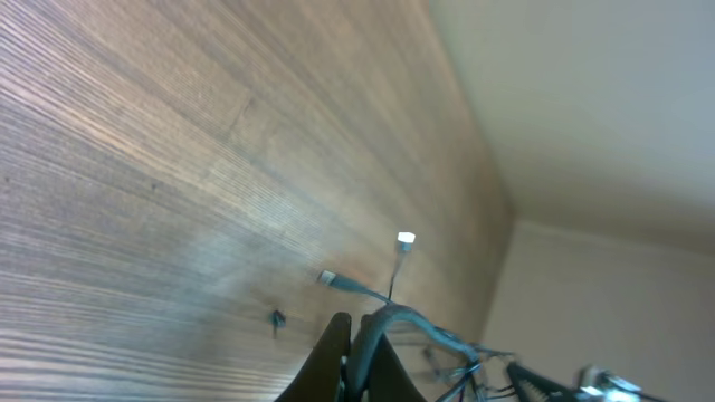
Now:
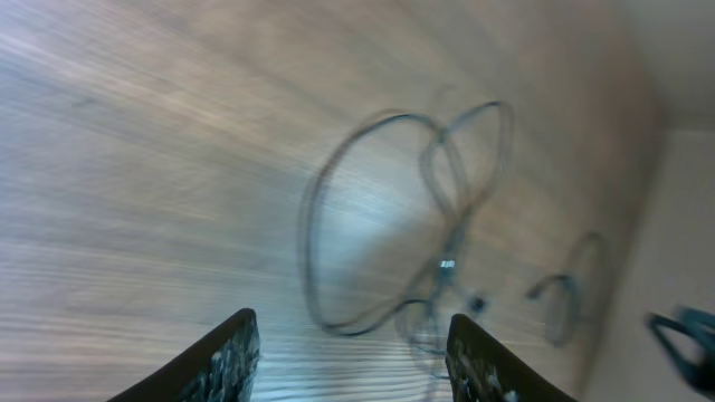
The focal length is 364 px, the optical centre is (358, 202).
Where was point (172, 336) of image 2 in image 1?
[170, 367]
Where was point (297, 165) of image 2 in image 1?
[278, 236]
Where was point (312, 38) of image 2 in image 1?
[300, 148]
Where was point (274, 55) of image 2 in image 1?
[276, 158]
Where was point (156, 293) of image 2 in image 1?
[167, 330]
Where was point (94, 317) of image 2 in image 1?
[120, 348]
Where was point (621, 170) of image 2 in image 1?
[486, 248]
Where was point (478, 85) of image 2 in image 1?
[398, 184]
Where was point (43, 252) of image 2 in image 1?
[100, 293]
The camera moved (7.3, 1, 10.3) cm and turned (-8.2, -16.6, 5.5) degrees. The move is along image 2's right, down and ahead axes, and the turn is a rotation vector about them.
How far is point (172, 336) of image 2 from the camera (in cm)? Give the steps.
Match in image 1: (170, 367)
Lens distortion: small
With the camera's turn undone = (170, 367) rotated by (8.2, 16.6, -5.5) degrees = (307, 306)
Disparity in x = 307 − 172 = 135 px
Pixels from centre = 307 − 358 = -51 px
Depth = (focal length × move right − pixels from centre × move ahead) ÷ disparity = (364 × 7.3 − (-51) × 10.3) ÷ 135 = (2657.2 − (-525.3)) ÷ 135 = 3182.5 ÷ 135 = 23.6 cm
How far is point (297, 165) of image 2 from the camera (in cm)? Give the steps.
Match in image 1: (278, 236)
Lens distortion: small
With the camera's turn undone = (278, 236) rotated by (8.2, 16.6, -5.5) degrees = (386, 186)
Disparity in x = 386 − 297 = 89 px
Pixels from centre = 386 − 358 = 28 px
Depth = (focal length × move right − pixels from centre × move ahead) ÷ disparity = (364 × 7.3 − 28 × 10.3) ÷ 89 = (2657.2 − 288.4) ÷ 89 = 2368.8 ÷ 89 = 26.6 cm
